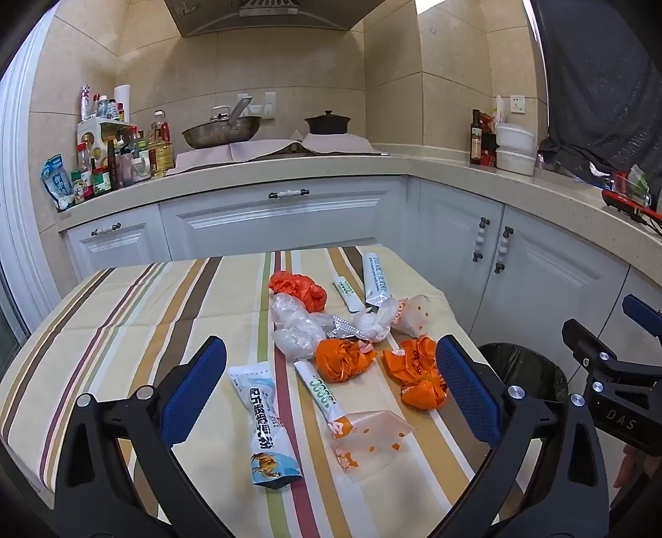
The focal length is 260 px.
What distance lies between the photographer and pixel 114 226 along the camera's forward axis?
0.53m

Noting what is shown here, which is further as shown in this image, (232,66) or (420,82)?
(232,66)

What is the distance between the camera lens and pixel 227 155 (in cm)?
71.4

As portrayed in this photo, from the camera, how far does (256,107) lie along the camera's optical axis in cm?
96.3

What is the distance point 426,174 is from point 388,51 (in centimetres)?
72.9

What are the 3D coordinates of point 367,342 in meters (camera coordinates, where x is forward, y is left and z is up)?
(0.249, -0.035, -0.075)

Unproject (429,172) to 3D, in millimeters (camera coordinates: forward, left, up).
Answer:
(689, -291, 283)

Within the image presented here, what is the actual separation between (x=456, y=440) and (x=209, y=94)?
1401mm

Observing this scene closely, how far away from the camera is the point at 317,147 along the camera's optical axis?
0.80 m

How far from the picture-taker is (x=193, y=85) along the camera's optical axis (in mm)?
850

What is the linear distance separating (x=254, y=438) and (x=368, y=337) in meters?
0.16

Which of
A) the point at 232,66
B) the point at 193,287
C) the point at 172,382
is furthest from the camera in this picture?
the point at 232,66

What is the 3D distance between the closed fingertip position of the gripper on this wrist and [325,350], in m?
0.11

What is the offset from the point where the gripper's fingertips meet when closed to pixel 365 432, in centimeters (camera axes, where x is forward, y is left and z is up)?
(2.4, -2.5, -8.3)

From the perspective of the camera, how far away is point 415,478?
0.14m

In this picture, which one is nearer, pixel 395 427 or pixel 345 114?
pixel 395 427

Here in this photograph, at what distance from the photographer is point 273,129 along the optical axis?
3.577 feet

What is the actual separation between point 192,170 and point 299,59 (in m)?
0.87

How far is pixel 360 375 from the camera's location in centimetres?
24.3

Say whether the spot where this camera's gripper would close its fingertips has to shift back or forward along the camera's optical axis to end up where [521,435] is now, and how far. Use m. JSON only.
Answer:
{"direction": "back", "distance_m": 0.086}

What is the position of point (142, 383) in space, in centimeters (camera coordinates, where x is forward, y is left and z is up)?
(20.6, 21.4, -13.1)

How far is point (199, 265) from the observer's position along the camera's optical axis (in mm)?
477

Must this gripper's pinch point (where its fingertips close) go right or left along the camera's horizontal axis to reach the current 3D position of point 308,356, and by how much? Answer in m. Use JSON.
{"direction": "left", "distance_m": 0.023}

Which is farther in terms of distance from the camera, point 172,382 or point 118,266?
point 118,266

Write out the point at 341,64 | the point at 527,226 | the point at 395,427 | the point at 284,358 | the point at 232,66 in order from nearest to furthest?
the point at 395,427 → the point at 284,358 → the point at 527,226 → the point at 232,66 → the point at 341,64

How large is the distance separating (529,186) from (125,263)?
3.509 ft

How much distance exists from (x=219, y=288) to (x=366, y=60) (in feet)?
4.47
